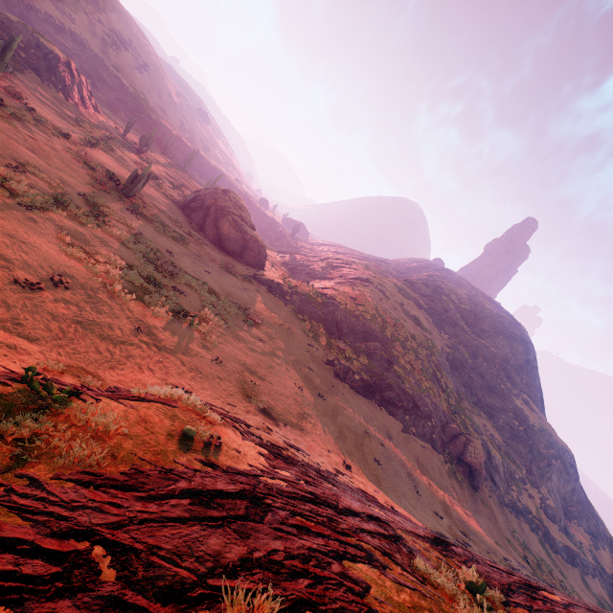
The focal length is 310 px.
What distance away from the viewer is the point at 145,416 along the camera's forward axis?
5625mm

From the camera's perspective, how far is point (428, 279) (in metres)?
64.4

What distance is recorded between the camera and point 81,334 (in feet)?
31.1

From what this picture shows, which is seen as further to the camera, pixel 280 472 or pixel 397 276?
pixel 397 276

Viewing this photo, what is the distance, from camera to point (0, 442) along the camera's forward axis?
3676 millimetres

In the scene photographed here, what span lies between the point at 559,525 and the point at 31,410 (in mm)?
52600

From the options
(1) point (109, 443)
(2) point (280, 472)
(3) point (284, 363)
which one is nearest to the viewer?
(1) point (109, 443)

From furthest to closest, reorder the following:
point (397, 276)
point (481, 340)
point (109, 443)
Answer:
1. point (397, 276)
2. point (481, 340)
3. point (109, 443)

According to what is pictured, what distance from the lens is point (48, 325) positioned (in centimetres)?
886

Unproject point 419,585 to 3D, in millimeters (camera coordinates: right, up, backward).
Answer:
(1289, -3197, -3510)

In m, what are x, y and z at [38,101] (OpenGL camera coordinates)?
(-22.19, 17.03, -25.41)

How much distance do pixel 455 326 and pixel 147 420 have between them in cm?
5556

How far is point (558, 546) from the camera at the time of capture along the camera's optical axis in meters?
32.9

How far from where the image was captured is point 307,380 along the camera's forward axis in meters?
20.1

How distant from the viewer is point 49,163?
56.9 ft

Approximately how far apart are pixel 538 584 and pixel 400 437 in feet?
61.6

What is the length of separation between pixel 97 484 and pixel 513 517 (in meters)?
40.3

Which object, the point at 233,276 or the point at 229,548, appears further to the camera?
the point at 233,276

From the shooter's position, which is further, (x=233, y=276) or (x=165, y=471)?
(x=233, y=276)

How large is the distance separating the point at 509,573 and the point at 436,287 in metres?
59.5

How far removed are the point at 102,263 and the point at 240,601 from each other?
14.1 metres

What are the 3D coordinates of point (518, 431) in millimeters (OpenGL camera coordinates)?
(29786, -17549, -43031)

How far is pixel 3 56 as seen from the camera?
72.2 ft
